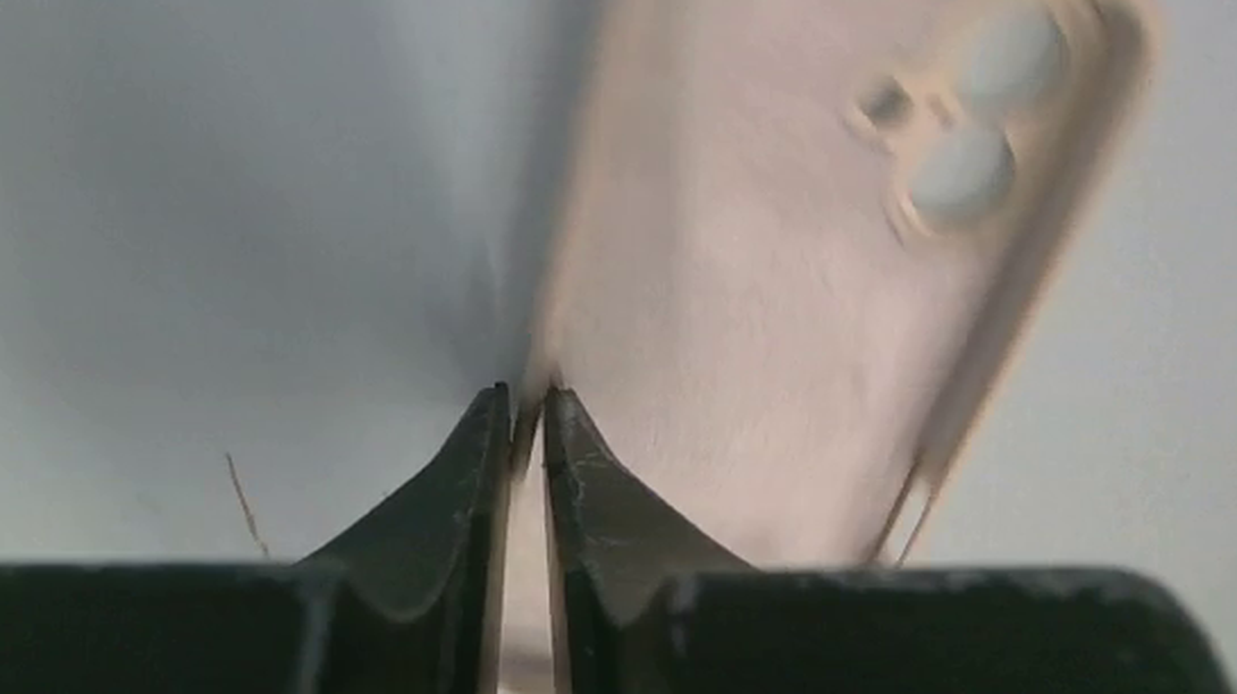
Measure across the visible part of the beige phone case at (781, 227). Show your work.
Actual size ≈ 8.1 cm
Edges: (569, 175), (1039, 290)
Apparent size = √((1039 − 569)² + (290 − 175)²) = 484 px
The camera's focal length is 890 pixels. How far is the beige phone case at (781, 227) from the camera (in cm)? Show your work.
Depth = focal length × actual size / apparent size = 890 × 8.1 / 484 = 14.9 cm
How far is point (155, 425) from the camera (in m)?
0.155
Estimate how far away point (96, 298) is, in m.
0.143
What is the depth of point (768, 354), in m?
0.151
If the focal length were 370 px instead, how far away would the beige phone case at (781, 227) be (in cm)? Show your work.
Depth = focal length × actual size / apparent size = 370 × 8.1 / 484 = 6.2 cm
